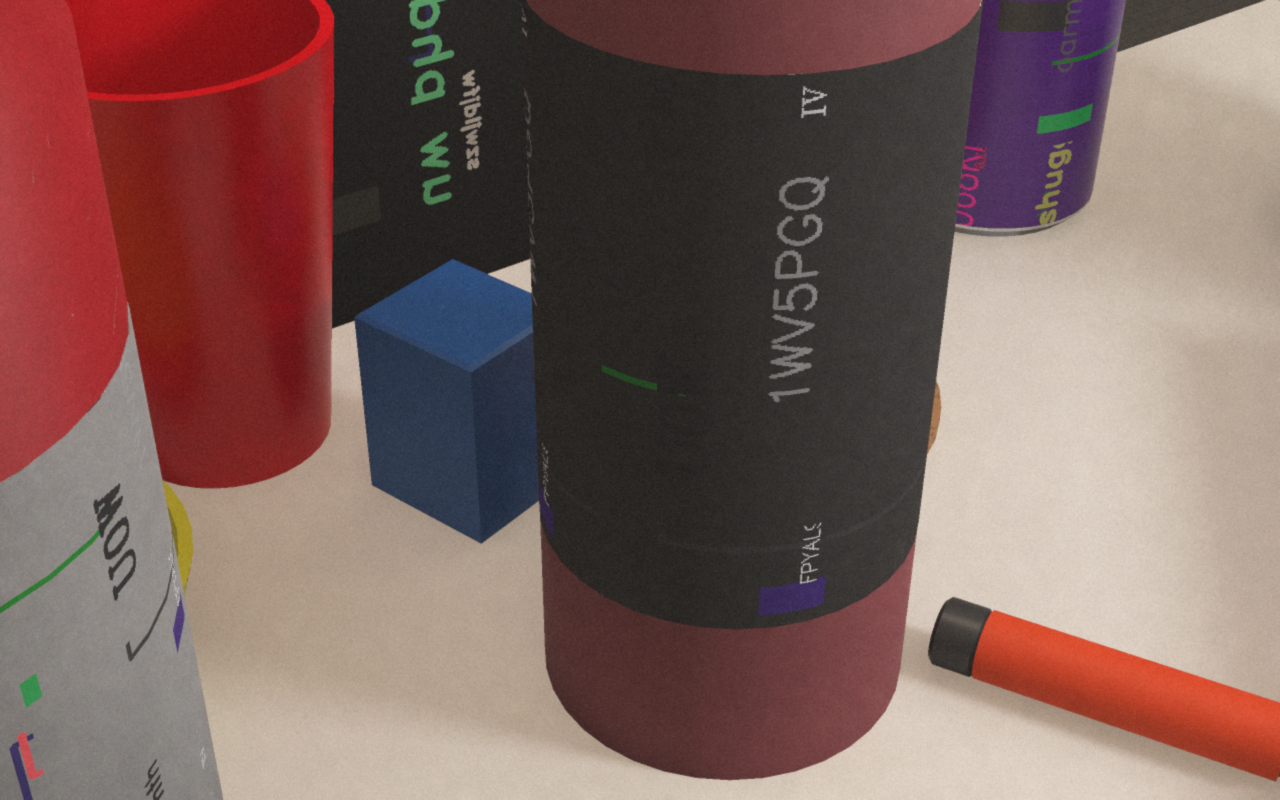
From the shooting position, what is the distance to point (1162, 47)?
635 mm

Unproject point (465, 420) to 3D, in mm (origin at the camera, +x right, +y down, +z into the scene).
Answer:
(-38, 4, 384)

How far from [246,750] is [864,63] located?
187 mm

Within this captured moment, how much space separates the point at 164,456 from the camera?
416 millimetres

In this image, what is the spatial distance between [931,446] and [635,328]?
0.164 metres

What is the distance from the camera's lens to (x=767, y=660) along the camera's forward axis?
32.7 cm

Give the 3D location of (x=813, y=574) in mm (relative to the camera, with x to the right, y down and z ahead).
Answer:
(31, 32, 318)

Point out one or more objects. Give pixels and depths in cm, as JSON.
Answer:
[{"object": "cup", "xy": [221, 221], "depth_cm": 37.3}]

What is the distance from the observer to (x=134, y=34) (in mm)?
409

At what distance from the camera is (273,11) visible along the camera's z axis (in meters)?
0.406

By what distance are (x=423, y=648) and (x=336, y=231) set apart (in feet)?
1.617

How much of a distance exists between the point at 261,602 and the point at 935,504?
0.158 meters

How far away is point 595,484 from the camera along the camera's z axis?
316 mm

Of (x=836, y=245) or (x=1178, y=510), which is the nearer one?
(x=836, y=245)

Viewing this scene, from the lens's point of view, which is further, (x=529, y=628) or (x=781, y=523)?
(x=529, y=628)

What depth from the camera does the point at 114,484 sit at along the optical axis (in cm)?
19.6

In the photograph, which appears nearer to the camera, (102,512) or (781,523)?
(102,512)

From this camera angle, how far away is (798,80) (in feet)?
0.852
